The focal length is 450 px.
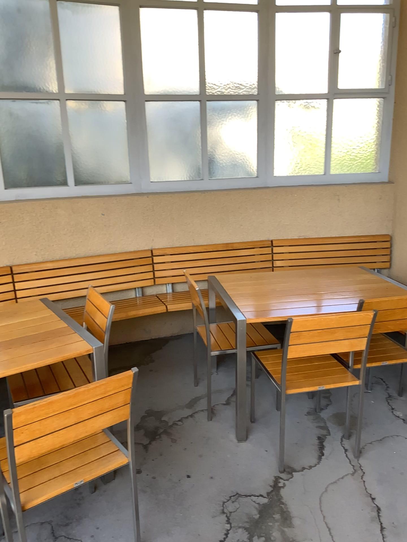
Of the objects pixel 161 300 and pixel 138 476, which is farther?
pixel 161 300

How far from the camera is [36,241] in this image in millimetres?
3465

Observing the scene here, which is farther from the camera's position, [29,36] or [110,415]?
[29,36]

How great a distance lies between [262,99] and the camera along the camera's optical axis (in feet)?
12.8

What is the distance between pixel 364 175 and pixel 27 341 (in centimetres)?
325

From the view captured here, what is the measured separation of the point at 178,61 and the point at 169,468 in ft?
10.0

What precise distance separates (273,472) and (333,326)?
819 mm

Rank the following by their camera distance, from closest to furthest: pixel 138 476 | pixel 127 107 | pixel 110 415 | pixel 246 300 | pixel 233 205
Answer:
1. pixel 110 415
2. pixel 138 476
3. pixel 246 300
4. pixel 127 107
5. pixel 233 205

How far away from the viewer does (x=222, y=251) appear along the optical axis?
13.0 ft

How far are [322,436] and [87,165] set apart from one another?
266cm

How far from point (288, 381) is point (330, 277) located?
3.50ft

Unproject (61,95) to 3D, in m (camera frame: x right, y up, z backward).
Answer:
(-1.08, 1.30, -3.45)

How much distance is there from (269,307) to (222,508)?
104 cm

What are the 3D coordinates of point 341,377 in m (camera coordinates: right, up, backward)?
(0.72, -0.58, -2.34)

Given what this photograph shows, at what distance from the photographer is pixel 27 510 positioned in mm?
2035

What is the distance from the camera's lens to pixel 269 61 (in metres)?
3.83

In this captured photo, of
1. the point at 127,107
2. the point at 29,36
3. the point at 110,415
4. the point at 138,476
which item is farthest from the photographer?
the point at 127,107

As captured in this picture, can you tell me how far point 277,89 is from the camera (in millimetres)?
3898

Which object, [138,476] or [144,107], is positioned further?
[144,107]

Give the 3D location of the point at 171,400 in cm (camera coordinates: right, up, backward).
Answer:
(-20, -90, -299)

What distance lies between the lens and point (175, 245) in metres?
3.87

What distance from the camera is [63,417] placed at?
1.52 meters

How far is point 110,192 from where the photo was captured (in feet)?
12.1
